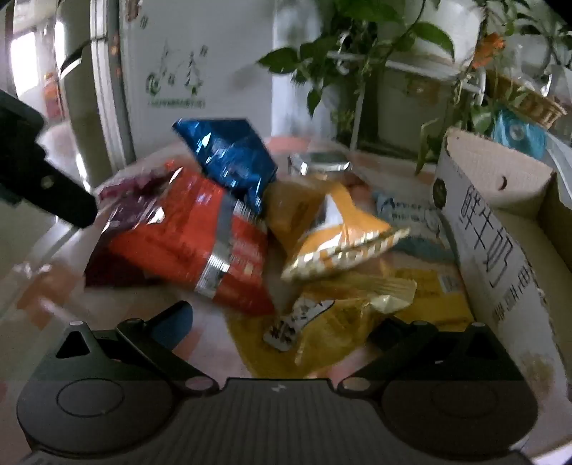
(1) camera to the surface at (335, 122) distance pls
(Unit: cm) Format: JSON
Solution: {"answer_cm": 33.9}
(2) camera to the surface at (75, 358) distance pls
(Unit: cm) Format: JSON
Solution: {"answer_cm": 5.3}
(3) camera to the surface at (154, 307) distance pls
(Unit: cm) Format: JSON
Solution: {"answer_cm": 14.7}
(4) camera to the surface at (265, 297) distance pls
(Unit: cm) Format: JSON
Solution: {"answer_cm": 13.5}
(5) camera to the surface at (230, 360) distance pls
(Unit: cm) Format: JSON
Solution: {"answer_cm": 12.2}
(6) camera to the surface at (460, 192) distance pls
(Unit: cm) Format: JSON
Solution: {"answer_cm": 18.2}
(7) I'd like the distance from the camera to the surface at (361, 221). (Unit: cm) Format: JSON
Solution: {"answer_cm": 14.0}
